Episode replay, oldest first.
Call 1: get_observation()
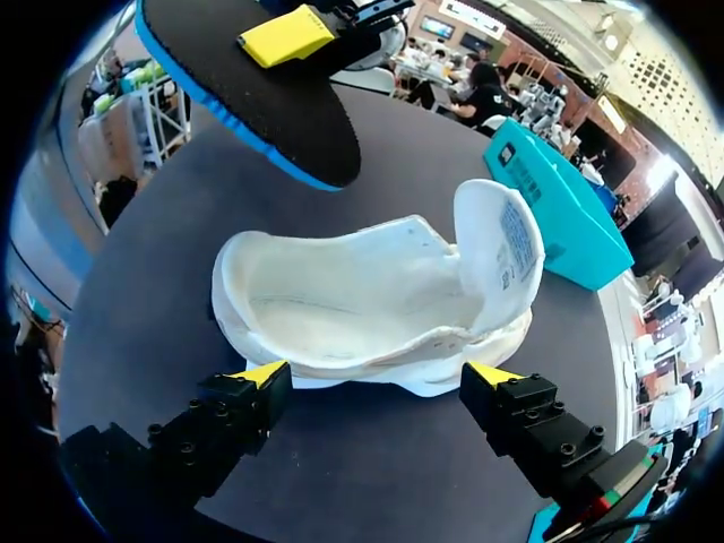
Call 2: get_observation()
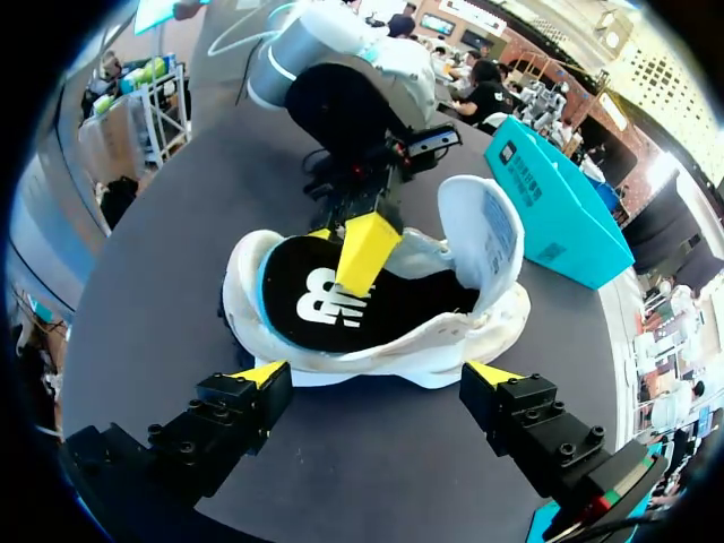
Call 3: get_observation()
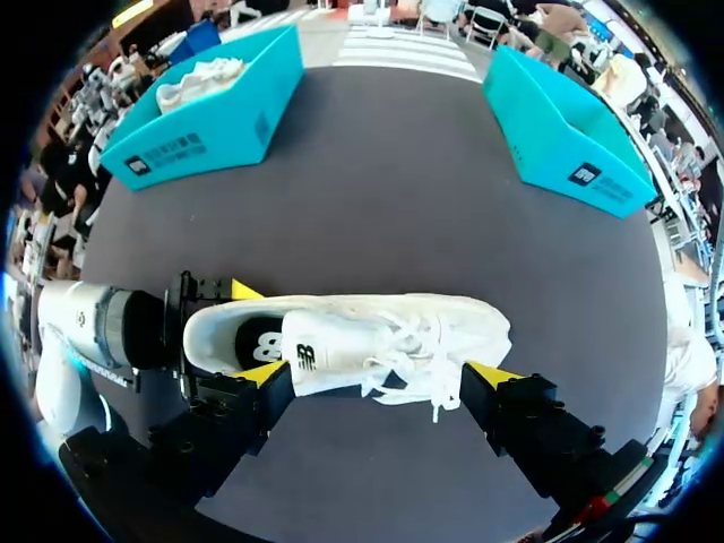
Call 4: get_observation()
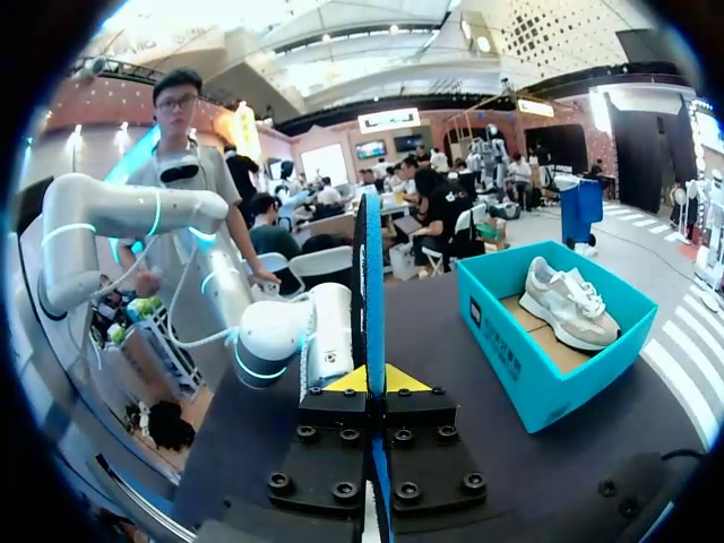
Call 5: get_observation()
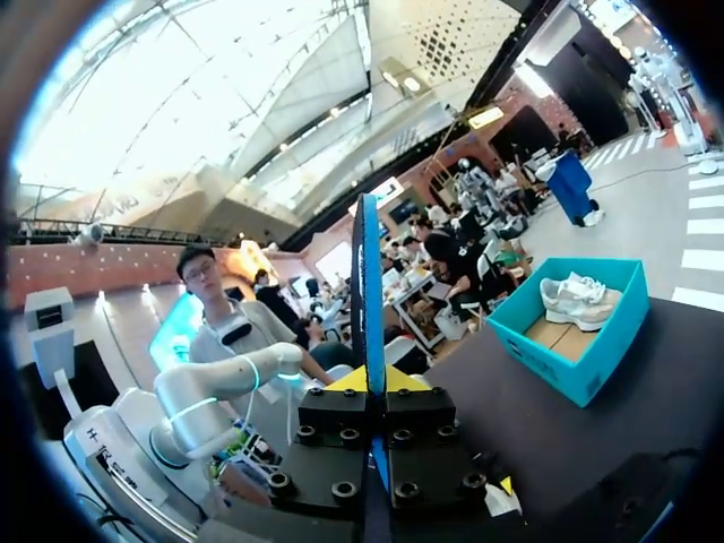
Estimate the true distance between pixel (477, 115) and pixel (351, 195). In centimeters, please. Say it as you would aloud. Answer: Four hundred sixty-four centimetres.
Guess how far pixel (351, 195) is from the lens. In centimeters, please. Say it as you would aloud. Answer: Seven hundred forty-two centimetres.
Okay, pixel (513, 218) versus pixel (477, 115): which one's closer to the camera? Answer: Pixel (513, 218).
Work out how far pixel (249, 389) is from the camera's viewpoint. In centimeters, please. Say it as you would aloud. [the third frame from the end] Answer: Seven centimetres.
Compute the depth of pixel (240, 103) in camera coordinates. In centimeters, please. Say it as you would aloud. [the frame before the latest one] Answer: Three hundred seventy-four centimetres.
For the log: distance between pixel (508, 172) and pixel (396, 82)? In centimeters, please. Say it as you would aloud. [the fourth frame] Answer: Four hundred twenty-eight centimetres.
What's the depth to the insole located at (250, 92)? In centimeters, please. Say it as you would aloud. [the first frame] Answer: Five centimetres.
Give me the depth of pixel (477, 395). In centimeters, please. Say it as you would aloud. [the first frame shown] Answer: Nine centimetres.
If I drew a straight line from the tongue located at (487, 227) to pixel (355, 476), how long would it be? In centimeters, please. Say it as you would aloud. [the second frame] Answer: Twenty-one centimetres.
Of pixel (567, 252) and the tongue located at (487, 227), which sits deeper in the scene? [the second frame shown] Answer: Pixel (567, 252).
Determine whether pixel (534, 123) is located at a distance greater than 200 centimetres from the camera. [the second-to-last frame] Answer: Yes.
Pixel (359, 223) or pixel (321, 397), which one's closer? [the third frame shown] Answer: Pixel (321, 397).
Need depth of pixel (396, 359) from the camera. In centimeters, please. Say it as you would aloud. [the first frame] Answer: Eleven centimetres.
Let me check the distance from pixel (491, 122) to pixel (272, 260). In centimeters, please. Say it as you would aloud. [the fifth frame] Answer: Seven hundred twenty-seven centimetres.
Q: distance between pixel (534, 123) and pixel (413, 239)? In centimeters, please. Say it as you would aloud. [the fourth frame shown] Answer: Five hundred ninety-one centimetres.
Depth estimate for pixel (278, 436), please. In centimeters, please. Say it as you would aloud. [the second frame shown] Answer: Fifteen centimetres.
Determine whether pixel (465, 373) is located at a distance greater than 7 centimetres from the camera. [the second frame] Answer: Yes.
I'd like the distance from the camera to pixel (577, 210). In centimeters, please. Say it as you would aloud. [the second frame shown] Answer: Twenty-five centimetres.
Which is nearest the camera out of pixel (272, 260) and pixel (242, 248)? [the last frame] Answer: Pixel (242, 248).
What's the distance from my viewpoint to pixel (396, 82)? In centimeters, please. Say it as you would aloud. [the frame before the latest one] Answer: Four hundred ninety-five centimetres.
